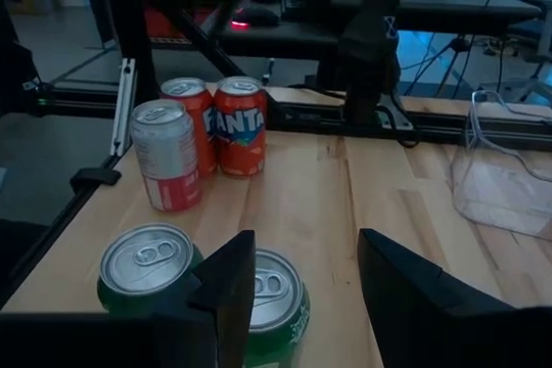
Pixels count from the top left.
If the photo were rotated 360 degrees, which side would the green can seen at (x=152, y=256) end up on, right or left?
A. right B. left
B
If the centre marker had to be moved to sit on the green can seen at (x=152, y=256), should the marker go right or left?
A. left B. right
A
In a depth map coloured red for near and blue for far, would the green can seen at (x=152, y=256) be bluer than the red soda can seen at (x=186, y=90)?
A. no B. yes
A
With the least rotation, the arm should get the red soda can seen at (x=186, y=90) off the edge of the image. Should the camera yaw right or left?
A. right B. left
A
